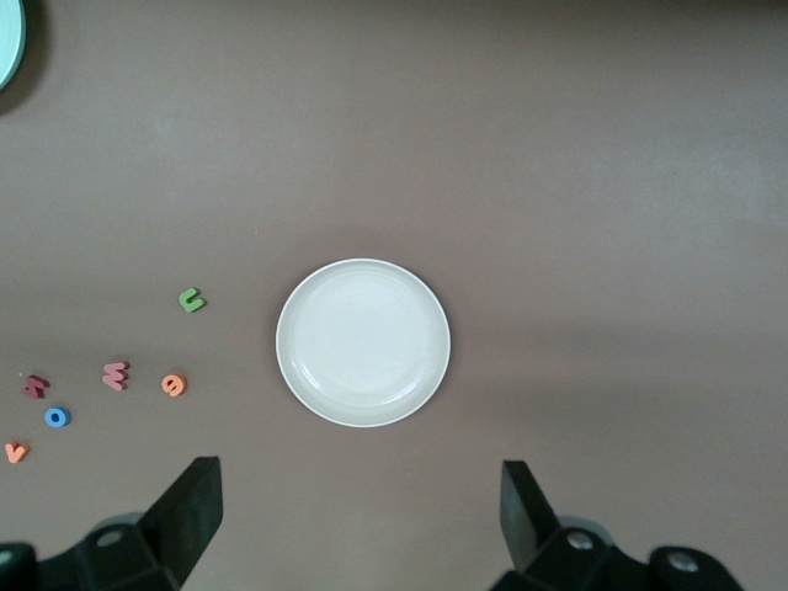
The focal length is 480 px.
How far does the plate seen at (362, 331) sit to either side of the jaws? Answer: 2.6 centimetres to the left
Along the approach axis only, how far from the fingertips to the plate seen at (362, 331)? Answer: approx. 39.5 centimetres
